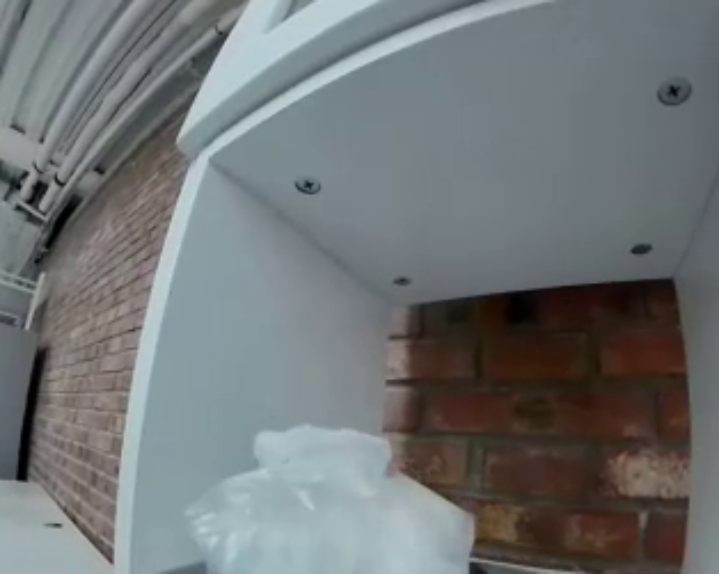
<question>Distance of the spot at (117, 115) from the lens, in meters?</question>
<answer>roughly 1.547 m</answer>
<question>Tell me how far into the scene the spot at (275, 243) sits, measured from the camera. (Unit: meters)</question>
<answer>roughly 0.222 m</answer>
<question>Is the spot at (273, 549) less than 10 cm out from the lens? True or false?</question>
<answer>true</answer>
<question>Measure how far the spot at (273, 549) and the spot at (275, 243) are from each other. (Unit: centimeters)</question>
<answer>roughly 18.9 cm</answer>
